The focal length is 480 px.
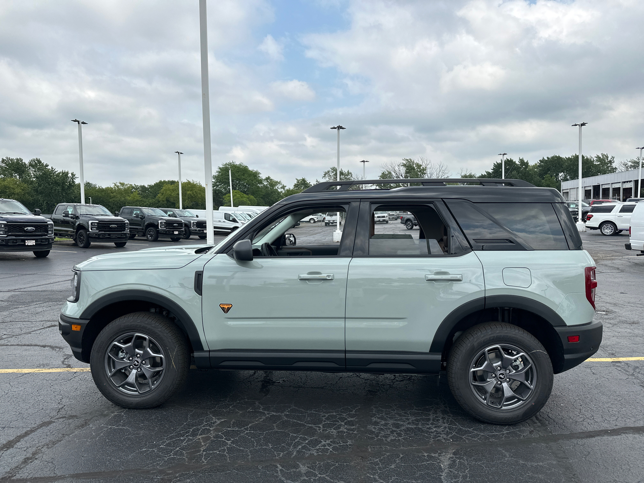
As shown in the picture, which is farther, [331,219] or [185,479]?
[331,219]

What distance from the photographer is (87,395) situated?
4254mm

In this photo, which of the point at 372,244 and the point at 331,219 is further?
the point at 331,219

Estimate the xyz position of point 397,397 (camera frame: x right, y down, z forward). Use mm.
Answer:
(667, 1371, 4223)

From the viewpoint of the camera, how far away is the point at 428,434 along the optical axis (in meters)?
3.48

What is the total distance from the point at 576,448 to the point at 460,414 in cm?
85

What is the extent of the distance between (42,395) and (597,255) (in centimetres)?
1698

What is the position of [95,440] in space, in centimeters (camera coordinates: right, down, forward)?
(-160, 140, 339)

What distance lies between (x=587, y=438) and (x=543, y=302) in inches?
39.0

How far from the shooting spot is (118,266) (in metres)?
3.88

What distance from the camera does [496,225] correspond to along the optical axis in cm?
369

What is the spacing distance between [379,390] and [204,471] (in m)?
1.90

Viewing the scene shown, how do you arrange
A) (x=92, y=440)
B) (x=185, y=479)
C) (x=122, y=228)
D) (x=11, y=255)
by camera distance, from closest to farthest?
(x=185, y=479), (x=92, y=440), (x=11, y=255), (x=122, y=228)

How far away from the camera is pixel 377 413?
12.6 feet

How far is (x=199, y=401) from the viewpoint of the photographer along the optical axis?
4098 mm

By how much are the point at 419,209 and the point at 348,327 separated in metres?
1.23

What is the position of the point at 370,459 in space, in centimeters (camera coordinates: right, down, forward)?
(31, 142, 312)

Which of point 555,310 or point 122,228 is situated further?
point 122,228

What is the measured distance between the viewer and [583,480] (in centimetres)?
286

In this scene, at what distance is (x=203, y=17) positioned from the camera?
48.2 ft

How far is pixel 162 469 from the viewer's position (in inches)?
118

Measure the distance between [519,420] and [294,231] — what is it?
9.87 feet

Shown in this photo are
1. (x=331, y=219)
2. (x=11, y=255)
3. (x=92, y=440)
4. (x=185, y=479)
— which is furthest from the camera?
(x=331, y=219)
